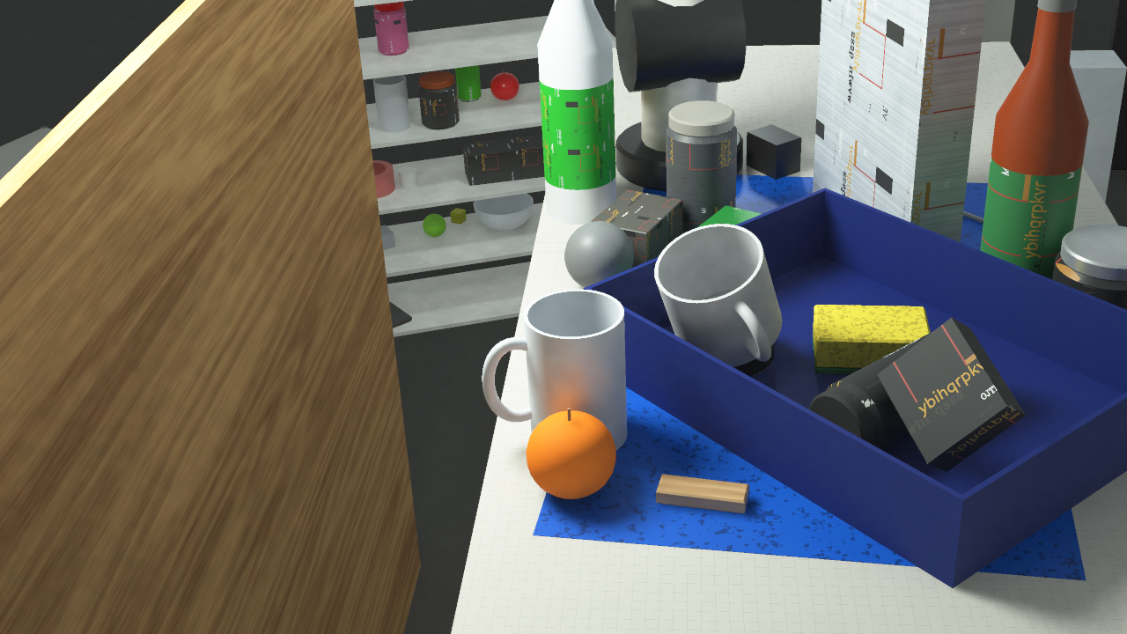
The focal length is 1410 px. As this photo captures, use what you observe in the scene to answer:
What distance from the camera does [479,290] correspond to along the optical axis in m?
3.35

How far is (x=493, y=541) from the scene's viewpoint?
3.406 ft

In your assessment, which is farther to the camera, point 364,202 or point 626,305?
point 364,202

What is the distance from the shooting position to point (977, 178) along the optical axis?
155.2cm

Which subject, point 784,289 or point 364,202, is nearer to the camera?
point 784,289

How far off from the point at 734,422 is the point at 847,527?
4.92 inches

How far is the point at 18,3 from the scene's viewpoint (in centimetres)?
562.6

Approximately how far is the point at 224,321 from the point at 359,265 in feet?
1.95

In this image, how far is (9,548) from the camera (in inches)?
38.84

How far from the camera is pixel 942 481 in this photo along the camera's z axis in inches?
42.22

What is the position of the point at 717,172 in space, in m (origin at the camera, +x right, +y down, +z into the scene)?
(0.154, -0.145, 1.413)

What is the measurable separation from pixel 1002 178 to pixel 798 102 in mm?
582

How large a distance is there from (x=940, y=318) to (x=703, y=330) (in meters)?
0.27

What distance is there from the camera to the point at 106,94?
1.16m

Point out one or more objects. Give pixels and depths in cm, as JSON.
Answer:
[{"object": "block", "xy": [703, 493], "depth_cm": 105.7}]

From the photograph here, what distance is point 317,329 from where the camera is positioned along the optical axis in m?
1.80

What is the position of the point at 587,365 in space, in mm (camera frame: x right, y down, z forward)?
(18, 37, 1077)

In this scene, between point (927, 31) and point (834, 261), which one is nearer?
point (927, 31)
